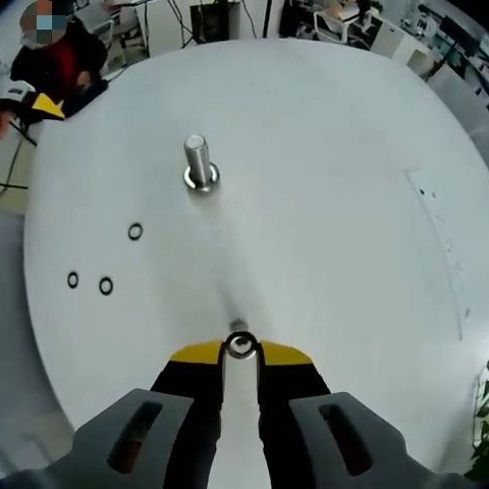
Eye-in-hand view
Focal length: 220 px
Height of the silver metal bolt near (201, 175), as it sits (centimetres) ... 6.7
